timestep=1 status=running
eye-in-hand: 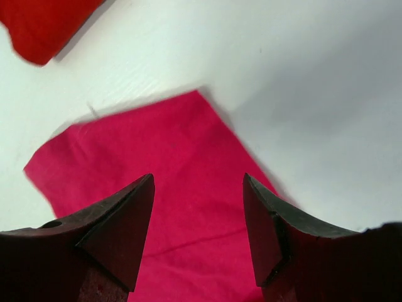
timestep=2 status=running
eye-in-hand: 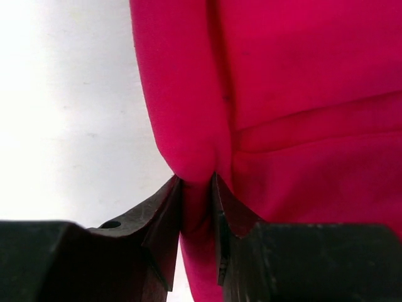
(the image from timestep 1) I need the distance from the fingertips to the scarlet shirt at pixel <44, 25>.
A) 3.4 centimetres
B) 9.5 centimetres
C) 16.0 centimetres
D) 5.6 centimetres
C)

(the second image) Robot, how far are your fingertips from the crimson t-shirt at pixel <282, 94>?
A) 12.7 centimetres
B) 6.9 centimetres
B)

